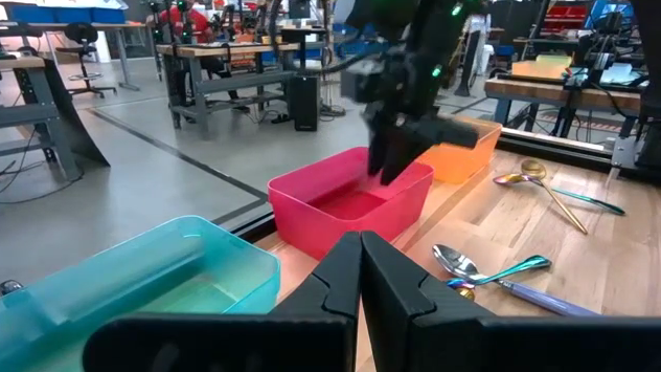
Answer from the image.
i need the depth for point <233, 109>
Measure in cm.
466
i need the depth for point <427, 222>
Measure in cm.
44
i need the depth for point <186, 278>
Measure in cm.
31
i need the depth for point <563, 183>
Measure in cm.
55
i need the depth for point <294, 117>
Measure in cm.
398
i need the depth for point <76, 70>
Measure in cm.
483
